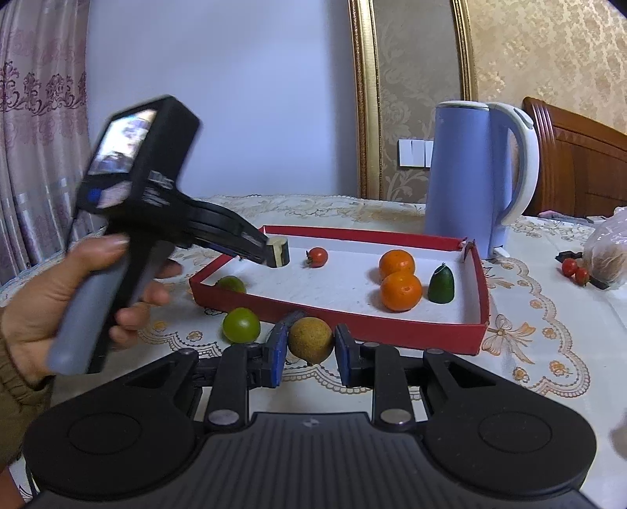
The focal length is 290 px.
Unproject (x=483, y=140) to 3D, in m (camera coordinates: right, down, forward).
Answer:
(0.239, -0.167, 0.330)

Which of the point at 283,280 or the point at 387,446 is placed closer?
the point at 387,446

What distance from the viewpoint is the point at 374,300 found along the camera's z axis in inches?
12.65

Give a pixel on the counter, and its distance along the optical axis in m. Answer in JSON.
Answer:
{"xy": [549, 333], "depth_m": 0.230}

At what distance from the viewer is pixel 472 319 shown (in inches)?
10.29

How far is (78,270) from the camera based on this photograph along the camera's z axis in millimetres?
131

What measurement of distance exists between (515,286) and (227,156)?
1.04 metres

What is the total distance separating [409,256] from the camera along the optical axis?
333mm

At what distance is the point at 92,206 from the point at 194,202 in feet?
0.22

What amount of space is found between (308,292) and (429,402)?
0.895 feet

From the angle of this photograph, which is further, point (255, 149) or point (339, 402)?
point (255, 149)

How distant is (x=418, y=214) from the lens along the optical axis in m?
0.59

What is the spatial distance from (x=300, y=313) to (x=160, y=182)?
166mm

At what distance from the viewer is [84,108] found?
0.94 m

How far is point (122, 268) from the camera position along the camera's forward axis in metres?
0.15

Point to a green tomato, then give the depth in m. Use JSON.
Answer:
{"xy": [231, 284], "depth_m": 0.318}

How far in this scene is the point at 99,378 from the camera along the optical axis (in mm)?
218

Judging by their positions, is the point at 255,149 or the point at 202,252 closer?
the point at 202,252

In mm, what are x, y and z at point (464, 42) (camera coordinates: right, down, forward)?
(510, -725, 665)
